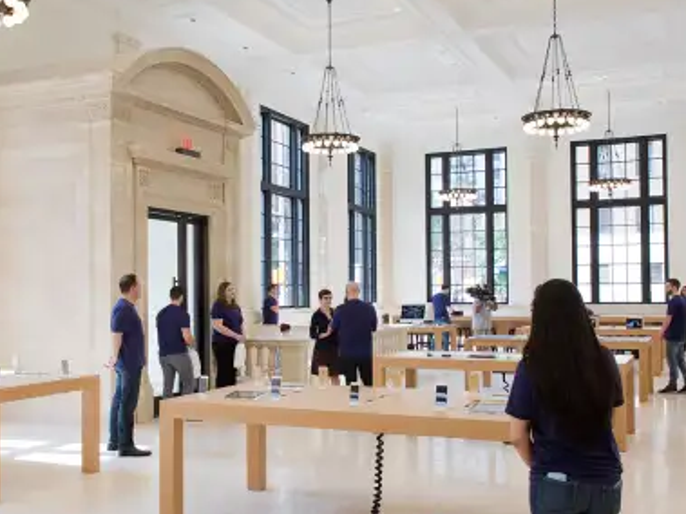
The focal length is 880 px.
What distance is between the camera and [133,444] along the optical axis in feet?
26.7

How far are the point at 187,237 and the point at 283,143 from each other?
6.53 meters

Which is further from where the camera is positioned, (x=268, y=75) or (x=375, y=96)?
(x=375, y=96)

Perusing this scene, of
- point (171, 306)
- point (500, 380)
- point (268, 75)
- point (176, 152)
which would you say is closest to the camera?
point (500, 380)

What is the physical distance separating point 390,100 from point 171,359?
39.9 ft

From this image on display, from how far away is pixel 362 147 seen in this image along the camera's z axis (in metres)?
21.6

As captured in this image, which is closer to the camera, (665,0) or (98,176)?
(98,176)

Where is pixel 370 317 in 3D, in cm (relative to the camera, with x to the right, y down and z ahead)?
(28, 65, 943)

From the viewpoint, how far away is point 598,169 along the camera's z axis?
21.8 m

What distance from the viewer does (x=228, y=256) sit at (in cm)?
1208

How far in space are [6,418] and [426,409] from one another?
6.71 meters

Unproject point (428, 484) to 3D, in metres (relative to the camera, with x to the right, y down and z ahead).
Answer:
(0.67, 1.79, 6.93)

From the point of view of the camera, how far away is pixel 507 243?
22.2m

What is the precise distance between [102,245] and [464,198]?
1227 centimetres

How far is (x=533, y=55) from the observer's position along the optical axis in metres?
17.0

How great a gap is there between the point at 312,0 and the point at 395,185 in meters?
9.70

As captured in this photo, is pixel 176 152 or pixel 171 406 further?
pixel 176 152

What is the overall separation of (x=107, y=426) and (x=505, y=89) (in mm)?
12292

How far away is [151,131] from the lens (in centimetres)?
1048

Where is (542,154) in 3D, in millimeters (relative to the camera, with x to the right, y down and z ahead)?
(4867, -2506, 21876)

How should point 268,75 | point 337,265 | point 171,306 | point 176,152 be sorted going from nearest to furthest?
1. point 171,306
2. point 176,152
3. point 268,75
4. point 337,265

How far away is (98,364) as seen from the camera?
973cm

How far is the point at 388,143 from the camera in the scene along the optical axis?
22748 mm
